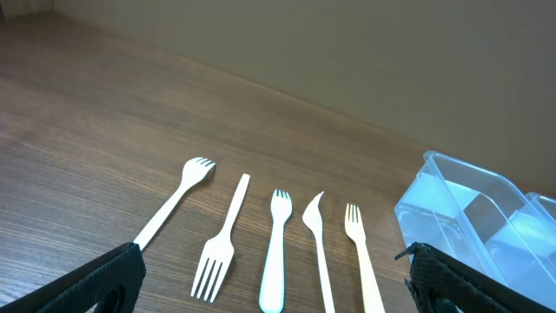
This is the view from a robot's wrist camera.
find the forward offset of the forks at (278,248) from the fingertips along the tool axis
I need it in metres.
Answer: 0.152
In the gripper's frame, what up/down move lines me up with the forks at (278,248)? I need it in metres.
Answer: down by 0.143
